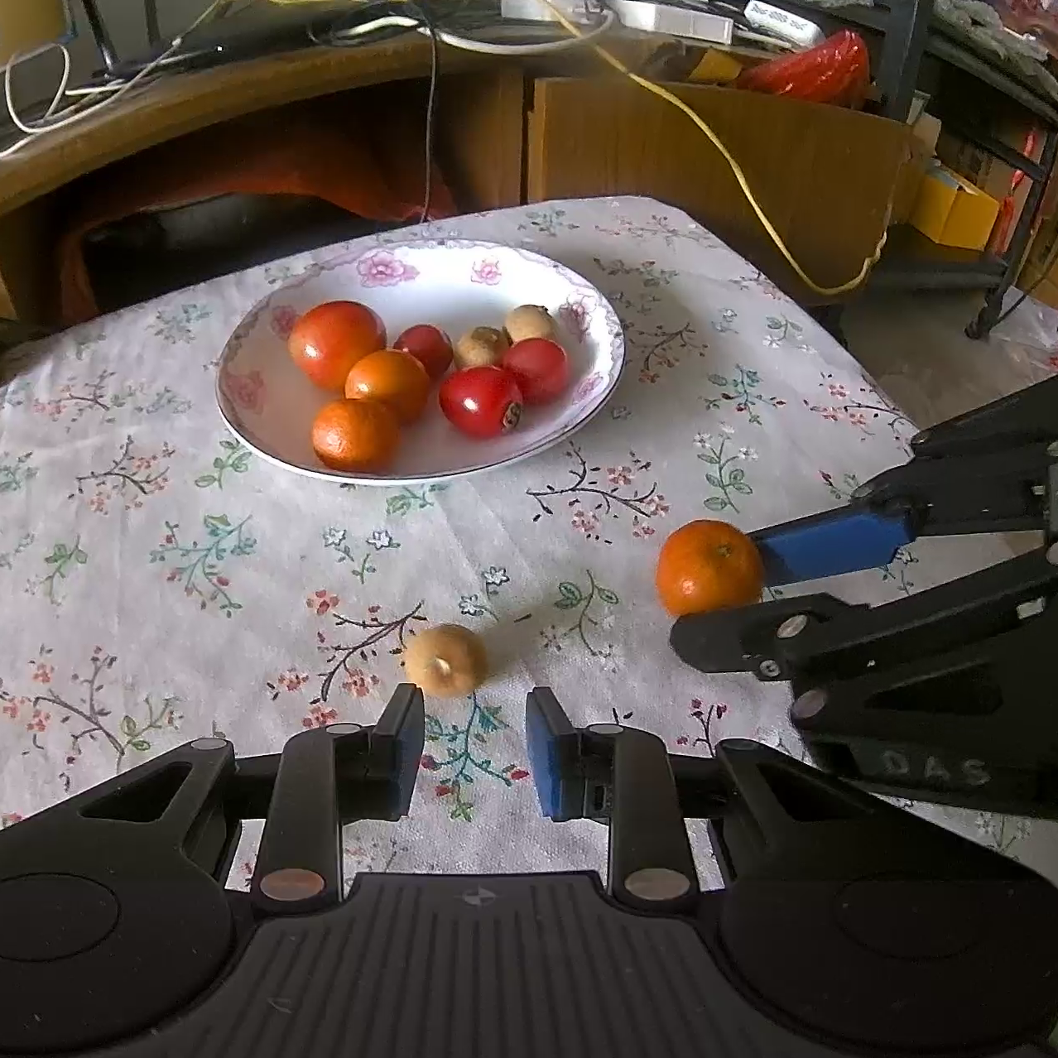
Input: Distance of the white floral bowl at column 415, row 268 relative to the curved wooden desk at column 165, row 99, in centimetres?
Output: About 21.4 cm.
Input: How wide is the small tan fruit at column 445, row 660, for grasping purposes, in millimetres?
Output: About 26 mm.
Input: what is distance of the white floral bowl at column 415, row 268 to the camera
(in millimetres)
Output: About 316 mm.
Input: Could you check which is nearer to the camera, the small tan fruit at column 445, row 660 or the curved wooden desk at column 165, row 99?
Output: The small tan fruit.
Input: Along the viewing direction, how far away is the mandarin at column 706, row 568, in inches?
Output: About 6.4 in.
